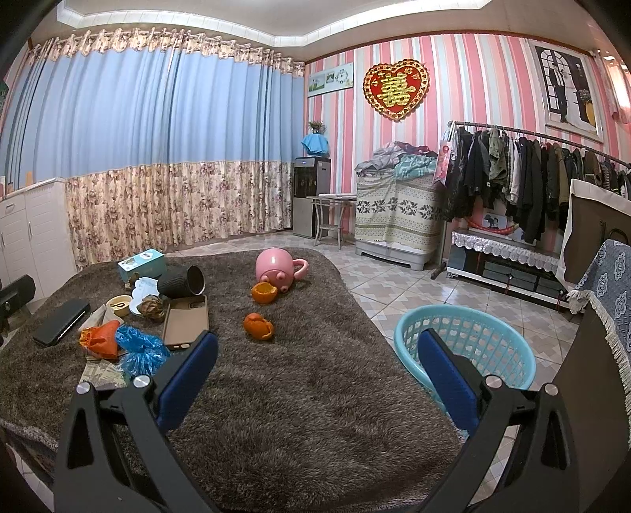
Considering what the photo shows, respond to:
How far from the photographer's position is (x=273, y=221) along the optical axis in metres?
3.162

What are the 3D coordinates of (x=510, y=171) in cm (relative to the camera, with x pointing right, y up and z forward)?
(142.2, 64.2, 127.3)

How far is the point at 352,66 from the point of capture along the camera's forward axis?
92.87 inches

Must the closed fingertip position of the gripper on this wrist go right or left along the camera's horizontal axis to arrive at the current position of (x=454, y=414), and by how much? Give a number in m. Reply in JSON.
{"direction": "right", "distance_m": 0.049}

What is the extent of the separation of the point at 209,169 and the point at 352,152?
168.3 centimetres

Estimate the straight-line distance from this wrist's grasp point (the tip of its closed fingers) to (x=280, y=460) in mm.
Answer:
142

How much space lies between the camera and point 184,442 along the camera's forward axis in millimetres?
151

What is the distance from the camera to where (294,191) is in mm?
3104

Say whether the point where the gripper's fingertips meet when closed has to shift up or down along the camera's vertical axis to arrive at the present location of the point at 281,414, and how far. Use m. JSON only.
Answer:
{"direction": "down", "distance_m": 0.118}

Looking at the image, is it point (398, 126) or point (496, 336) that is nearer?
point (496, 336)

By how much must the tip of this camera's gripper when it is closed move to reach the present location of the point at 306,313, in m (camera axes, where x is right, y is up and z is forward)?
(-0.018, -0.051, 0.258)

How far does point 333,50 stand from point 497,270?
327.5cm

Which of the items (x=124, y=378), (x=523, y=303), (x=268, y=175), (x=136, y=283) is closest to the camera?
(x=124, y=378)

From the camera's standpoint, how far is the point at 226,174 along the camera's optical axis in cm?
255.9

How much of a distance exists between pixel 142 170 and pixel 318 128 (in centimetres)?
218.0

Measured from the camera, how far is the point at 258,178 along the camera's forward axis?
283.2 centimetres

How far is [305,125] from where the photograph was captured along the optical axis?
121.32 inches

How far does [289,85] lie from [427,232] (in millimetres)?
2675

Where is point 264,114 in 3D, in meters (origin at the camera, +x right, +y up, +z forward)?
(-0.661, 1.818, 2.612)

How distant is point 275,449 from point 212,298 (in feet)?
1.052

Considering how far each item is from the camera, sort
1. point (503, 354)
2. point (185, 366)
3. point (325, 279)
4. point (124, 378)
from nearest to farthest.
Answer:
point (185, 366) < point (124, 378) < point (503, 354) < point (325, 279)

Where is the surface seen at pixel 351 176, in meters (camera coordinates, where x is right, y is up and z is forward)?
(0.421, 0.999, 2.816)

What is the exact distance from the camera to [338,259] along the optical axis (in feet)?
7.511

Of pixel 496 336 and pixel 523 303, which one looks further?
pixel 523 303

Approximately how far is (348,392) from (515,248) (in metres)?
1.968

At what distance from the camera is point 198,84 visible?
192.8 cm
